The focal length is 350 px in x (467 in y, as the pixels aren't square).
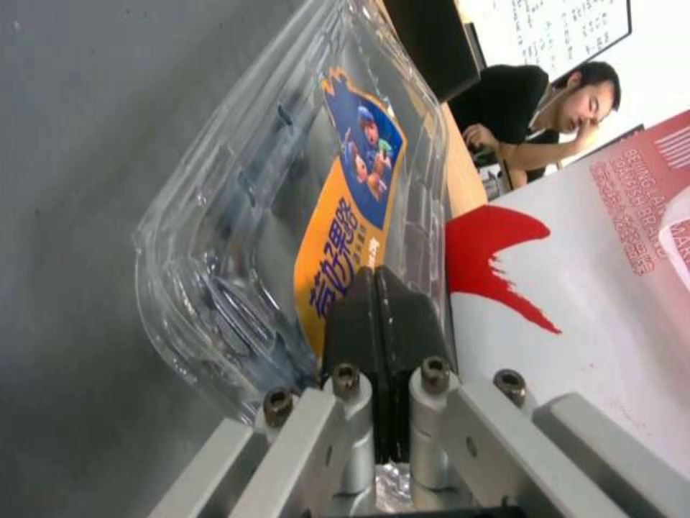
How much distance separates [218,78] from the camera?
147 mm

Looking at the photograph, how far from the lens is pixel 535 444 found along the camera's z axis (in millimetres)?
71

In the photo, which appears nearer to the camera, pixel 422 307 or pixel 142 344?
pixel 142 344

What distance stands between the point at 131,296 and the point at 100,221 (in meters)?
0.017

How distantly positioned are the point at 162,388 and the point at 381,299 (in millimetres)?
73

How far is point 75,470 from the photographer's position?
75mm

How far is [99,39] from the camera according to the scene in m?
0.106

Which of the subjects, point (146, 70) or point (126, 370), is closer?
point (126, 370)

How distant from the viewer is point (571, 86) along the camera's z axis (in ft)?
4.882

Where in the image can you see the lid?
(274, 180)

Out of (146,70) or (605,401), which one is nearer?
(146,70)

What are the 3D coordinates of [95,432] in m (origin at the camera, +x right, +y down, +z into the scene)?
(-0.056, 0.029, 0.080)

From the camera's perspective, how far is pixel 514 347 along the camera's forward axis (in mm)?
272

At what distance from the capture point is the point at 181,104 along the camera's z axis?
12.6 centimetres

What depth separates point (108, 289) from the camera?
0.090 meters

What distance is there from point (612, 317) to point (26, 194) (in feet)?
0.999

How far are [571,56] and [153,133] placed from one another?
2.897 meters

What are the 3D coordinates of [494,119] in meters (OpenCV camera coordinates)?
(0.692, -0.493, 1.601)
